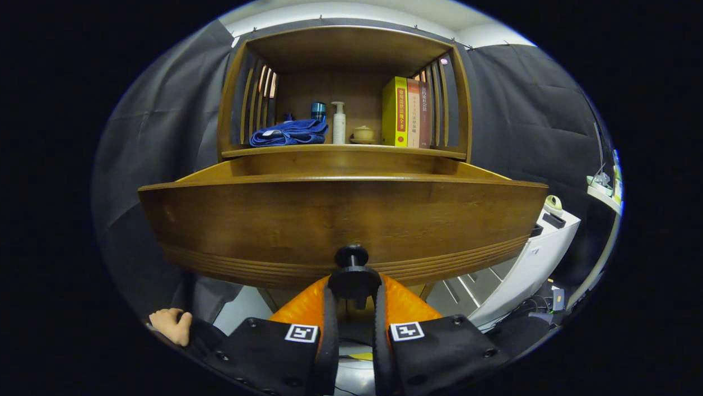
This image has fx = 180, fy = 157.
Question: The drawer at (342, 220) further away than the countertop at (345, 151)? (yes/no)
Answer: No

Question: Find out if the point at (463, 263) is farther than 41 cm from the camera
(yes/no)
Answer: No

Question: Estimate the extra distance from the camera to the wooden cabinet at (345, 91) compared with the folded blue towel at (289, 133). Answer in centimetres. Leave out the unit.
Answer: 23.0

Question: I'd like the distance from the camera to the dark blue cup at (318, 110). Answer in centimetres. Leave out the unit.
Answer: 63.5

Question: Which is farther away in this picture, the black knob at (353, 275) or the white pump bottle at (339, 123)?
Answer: white pump bottle

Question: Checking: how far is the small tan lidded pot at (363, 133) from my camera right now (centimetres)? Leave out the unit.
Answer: 65.9

